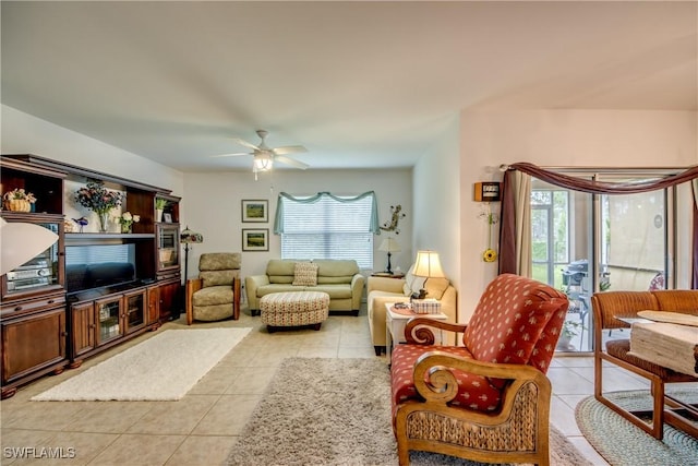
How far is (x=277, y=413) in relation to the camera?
2.20 meters

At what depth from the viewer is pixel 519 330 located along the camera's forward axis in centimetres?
156

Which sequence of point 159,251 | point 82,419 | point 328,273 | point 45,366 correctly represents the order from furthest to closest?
point 328,273 > point 159,251 > point 45,366 > point 82,419

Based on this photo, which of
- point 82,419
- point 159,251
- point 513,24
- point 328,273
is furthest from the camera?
point 328,273

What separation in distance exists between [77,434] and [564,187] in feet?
14.4

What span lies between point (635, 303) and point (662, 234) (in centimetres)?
151

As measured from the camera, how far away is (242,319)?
15.5 feet

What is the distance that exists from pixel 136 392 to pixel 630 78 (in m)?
4.81

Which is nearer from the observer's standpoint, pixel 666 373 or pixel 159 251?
pixel 666 373

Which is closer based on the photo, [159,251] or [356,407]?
[356,407]

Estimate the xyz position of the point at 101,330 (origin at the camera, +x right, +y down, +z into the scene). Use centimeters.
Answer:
(-274, 108, 331)

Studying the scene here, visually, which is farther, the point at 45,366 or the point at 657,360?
the point at 45,366

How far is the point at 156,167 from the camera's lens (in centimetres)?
499

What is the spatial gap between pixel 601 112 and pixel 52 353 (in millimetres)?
5832

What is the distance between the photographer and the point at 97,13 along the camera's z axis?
1632 millimetres

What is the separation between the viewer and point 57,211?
289 centimetres

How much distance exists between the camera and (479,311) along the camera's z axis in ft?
6.98

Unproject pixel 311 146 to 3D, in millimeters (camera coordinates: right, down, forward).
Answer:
(-523, -1197, 4145)

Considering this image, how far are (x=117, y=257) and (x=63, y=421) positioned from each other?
7.67 ft

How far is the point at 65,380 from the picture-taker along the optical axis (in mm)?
2723

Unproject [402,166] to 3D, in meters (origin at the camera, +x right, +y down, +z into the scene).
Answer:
(0.99, -1.22, 5.46)

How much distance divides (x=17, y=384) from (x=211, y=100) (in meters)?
2.91

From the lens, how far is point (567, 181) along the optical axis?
9.29ft
